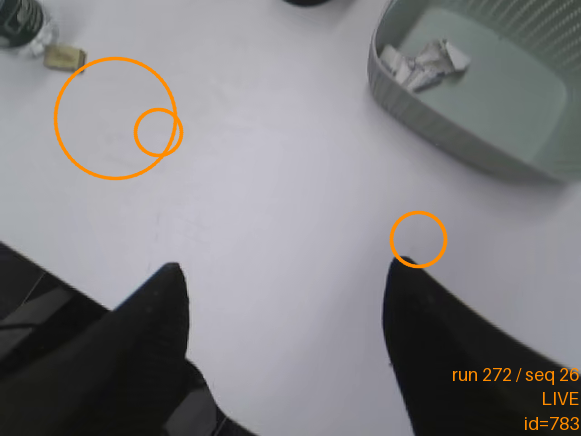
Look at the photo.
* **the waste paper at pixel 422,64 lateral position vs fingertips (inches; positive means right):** 5
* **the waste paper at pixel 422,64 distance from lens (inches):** 16
